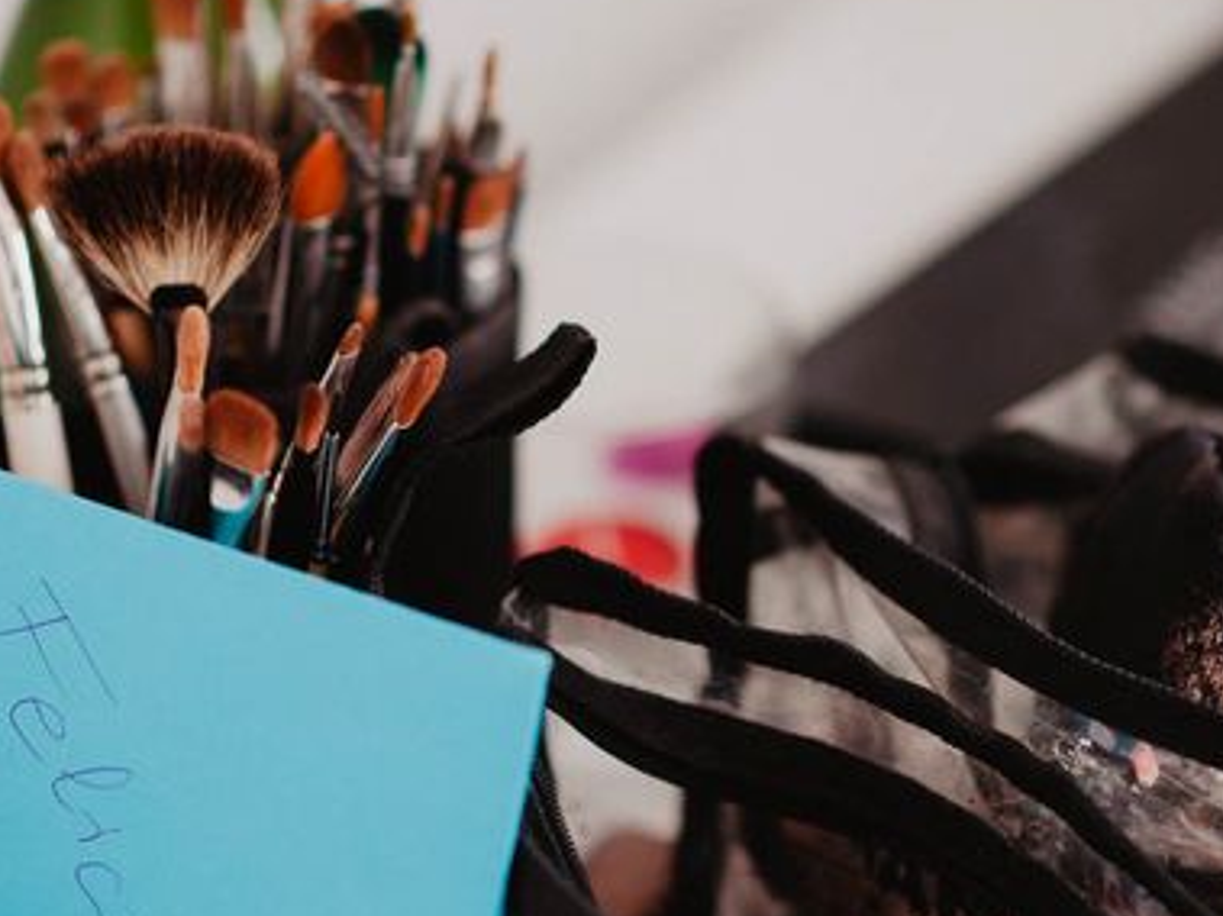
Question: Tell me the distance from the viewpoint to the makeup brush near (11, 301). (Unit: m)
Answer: Approximately 0.67 m

